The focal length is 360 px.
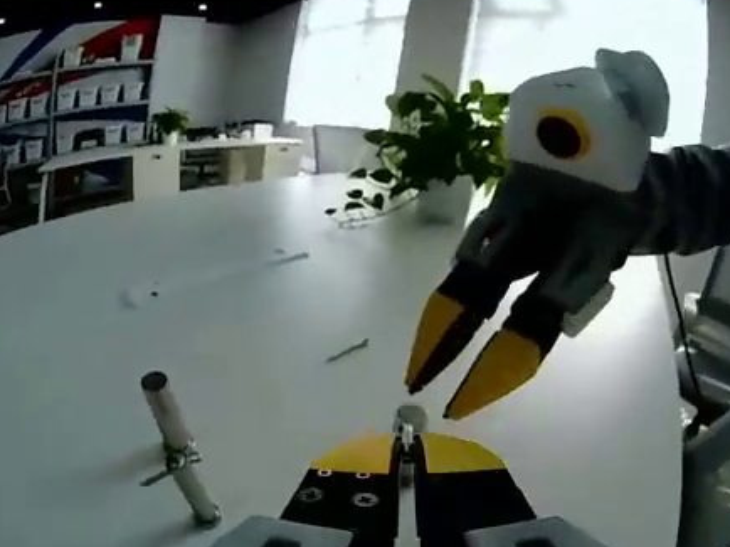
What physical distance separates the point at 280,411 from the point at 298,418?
0.017m

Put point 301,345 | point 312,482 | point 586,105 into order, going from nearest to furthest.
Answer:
point 312,482 < point 586,105 < point 301,345

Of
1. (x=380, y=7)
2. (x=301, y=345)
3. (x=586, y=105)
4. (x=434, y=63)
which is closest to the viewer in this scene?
(x=586, y=105)

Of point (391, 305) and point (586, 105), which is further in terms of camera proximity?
point (391, 305)

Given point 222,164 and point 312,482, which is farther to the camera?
point 222,164

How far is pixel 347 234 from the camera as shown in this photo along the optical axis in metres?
0.687

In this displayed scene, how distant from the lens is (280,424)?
251mm

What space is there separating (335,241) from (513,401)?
0.439 m

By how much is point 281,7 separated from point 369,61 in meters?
2.137

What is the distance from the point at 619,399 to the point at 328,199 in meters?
0.842

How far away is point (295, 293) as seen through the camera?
0.450 metres

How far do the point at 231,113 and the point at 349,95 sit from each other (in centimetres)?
259.7

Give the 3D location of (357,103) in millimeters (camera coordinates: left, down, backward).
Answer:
(105, -1722, -3337)

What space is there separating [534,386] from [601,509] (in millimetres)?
151

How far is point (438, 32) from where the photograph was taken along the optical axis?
2.396 m

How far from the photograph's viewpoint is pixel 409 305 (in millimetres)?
448

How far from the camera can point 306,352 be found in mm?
340

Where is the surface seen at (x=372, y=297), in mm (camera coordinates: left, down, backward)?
(-10, 30, -462)

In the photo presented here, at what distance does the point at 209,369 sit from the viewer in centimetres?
29.8

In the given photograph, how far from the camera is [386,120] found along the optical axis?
314.2 cm

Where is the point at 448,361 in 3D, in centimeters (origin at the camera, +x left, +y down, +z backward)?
(-4.0, 4.3, -16.8)

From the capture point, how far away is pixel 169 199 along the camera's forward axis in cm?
85.3

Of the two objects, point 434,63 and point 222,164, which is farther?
point 222,164
